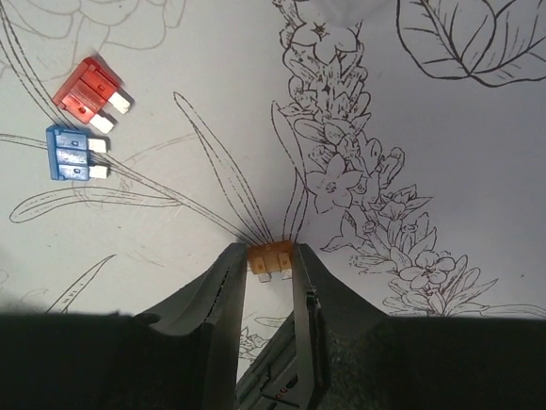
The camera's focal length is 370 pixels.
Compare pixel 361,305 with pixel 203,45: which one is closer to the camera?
Pixel 361,305 is closer to the camera.
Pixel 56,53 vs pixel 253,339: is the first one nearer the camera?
Yes.
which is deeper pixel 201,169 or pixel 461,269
Pixel 461,269, I'd say.
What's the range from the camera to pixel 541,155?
Roughly 13.7 cm.
